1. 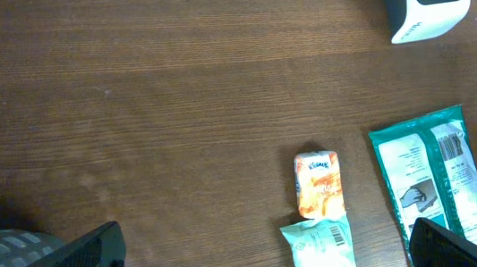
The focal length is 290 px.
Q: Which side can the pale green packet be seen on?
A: Right.
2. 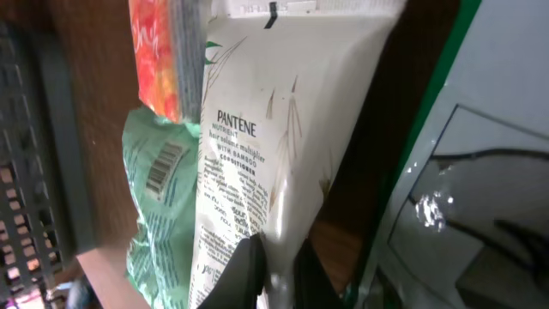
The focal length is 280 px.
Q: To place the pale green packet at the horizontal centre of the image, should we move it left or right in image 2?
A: Right.
